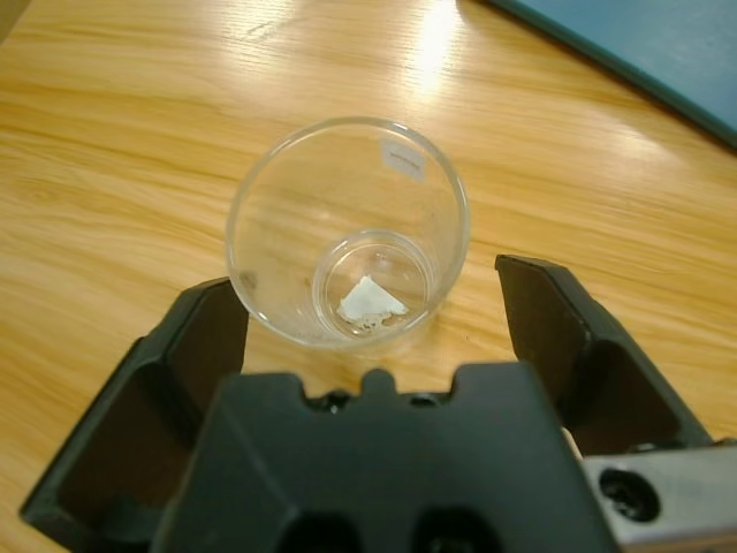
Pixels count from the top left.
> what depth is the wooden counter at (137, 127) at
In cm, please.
22.6cm
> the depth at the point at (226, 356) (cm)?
10.0cm
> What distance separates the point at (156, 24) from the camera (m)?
0.247m
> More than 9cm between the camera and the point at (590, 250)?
yes
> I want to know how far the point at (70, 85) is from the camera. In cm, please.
24.4cm
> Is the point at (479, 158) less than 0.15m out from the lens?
no
